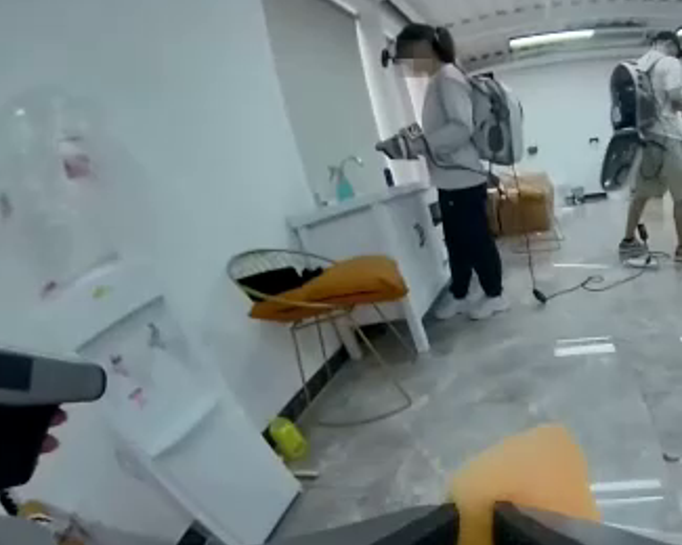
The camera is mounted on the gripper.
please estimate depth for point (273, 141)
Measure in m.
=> 1.69
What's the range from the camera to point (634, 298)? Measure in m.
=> 1.21
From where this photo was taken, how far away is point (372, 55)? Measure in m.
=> 3.13
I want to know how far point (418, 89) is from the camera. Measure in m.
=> 4.01
